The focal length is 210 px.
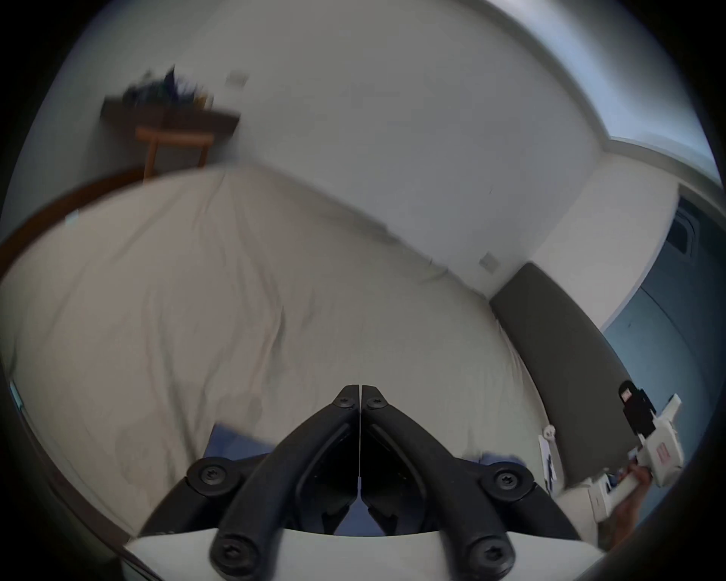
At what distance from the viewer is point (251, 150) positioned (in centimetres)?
106.4

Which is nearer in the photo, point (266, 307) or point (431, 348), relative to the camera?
point (266, 307)

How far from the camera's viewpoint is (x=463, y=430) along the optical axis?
1.381 feet

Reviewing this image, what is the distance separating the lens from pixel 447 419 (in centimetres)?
42.2

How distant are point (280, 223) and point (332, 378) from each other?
0.467 meters

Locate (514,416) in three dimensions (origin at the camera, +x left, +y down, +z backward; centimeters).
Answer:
(-57.1, 47.1, -59.0)

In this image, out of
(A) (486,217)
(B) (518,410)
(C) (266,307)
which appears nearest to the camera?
(C) (266,307)

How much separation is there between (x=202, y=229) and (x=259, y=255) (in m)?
0.158

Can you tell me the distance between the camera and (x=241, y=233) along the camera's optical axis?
46.1 centimetres

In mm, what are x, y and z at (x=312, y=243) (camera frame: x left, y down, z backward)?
(151, -144, -616)

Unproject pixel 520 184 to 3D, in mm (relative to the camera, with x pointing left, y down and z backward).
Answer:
(-1042, -710, -1065)

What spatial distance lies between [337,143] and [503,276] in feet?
4.998

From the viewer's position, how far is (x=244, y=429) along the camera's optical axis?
0.210 m

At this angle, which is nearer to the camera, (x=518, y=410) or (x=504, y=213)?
(x=518, y=410)

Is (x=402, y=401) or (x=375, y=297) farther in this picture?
(x=375, y=297)

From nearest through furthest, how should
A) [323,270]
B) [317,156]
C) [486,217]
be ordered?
[323,270], [317,156], [486,217]

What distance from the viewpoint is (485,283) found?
60.49 inches

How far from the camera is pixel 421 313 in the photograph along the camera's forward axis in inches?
27.47

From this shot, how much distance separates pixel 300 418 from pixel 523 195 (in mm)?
1663

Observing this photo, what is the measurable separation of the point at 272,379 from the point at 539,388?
1.345 metres

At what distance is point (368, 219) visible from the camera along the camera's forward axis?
3.640ft

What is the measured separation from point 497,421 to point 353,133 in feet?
4.862

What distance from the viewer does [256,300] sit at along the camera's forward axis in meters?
0.366
